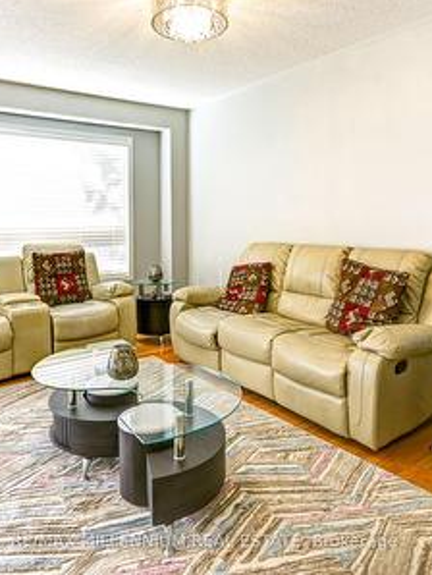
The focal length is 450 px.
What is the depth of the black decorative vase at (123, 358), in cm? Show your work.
Opposite edges: (123, 341), (123, 380)
True size: about 18.9 cm
Apparent size = 380 - 341 = 39 px
Distance = focal length * true size / apparent size = 450 * 18.9 / 39 = 218.1 cm
